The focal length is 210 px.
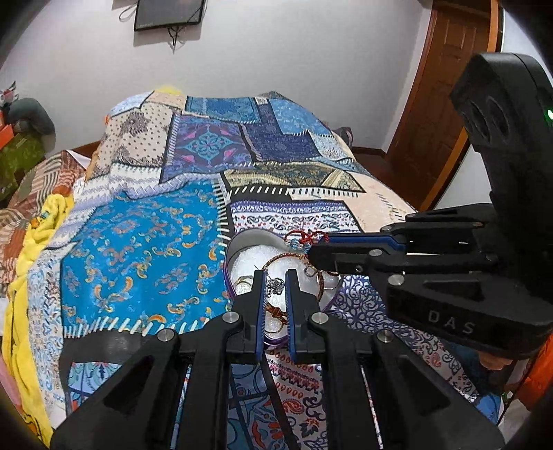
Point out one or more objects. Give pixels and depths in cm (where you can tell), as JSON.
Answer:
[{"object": "heart-shaped jewelry box", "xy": [254, 237], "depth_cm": 19.0}, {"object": "wooden door", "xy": [446, 87]}, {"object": "blue patchwork quilt", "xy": [145, 242], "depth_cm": 18.8}, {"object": "small silver charm", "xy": [275, 286], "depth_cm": 16.5}, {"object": "yellow blanket", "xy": [38, 235]}]

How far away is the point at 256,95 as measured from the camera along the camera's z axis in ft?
4.099

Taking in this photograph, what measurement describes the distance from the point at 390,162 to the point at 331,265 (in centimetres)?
221.2

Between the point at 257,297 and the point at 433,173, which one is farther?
the point at 433,173

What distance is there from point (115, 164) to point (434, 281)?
49.0cm

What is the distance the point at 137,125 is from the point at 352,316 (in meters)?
0.571

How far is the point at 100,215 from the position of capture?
21.9 cm

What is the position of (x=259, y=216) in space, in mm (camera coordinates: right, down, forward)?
(-21, -7, 241)

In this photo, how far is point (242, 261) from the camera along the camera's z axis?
17.9cm

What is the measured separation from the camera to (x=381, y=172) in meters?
1.802

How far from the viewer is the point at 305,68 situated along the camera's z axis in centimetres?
119.1

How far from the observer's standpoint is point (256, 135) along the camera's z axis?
569mm

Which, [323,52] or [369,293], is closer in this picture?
[369,293]

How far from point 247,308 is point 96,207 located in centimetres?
37.7

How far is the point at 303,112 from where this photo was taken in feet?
2.254

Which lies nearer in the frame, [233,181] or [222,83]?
[233,181]

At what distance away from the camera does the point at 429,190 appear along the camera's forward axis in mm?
1447

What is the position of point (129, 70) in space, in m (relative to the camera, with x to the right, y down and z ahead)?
(-0.878, -0.904, 0.781)
